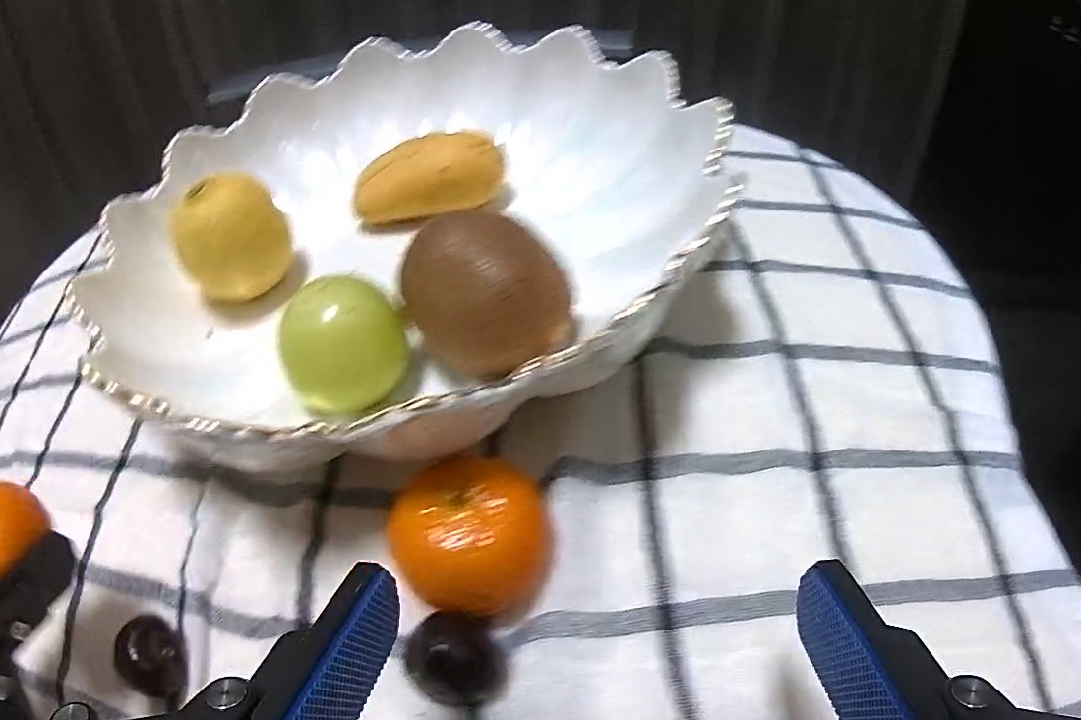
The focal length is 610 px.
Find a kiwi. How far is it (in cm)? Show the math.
Pixel: (486, 296)
Edges: (414, 323), (552, 256)
Apparent span = sqrt((552 - 414)^2 + (323 - 256)^2) = 153 px
Physical span: about 5.2 cm
Distance = focal length * physical span / apparent span = 610 * 5.2 / 153 = 20.7 cm
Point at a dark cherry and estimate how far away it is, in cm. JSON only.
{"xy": [452, 655], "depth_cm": 14.5}
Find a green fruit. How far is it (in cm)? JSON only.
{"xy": [343, 340], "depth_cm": 18.8}
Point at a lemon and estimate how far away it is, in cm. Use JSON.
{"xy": [229, 229], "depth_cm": 21.2}
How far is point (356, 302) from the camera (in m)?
0.19
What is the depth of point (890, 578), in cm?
17.7
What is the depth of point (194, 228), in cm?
20.6
